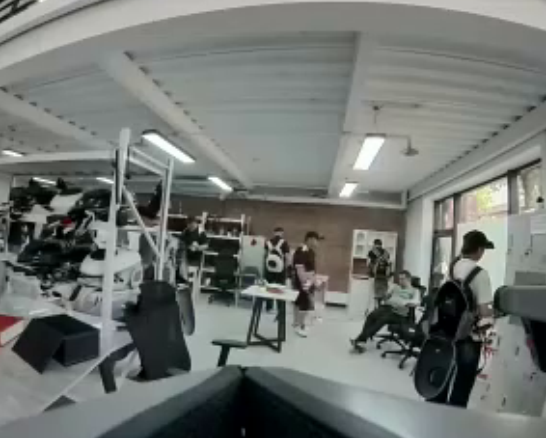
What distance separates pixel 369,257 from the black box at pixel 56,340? It's about 193.8 in.
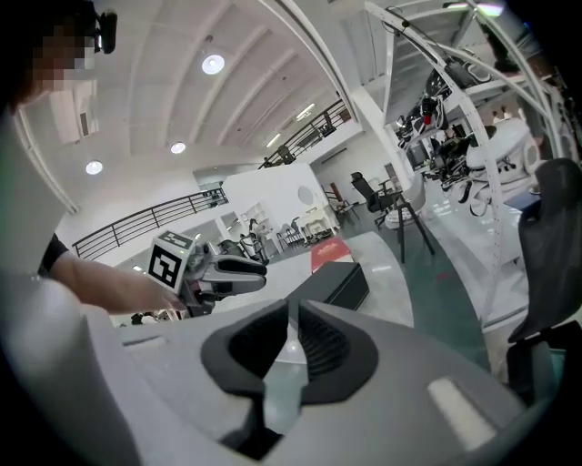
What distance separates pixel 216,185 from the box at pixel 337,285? It's about 302.7 in.
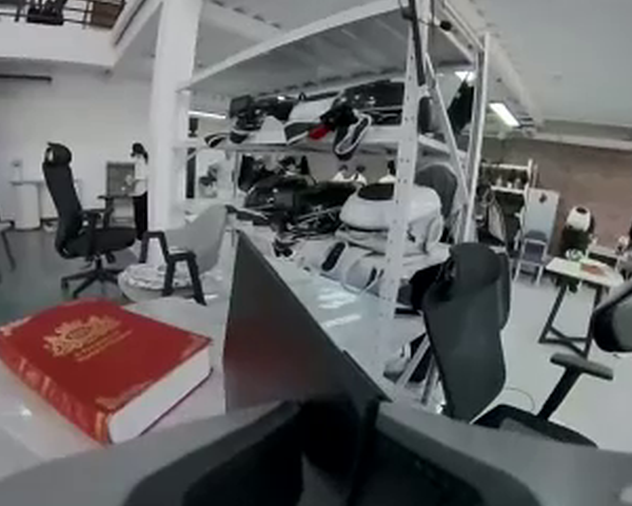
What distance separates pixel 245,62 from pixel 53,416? It's about 66.6 in.
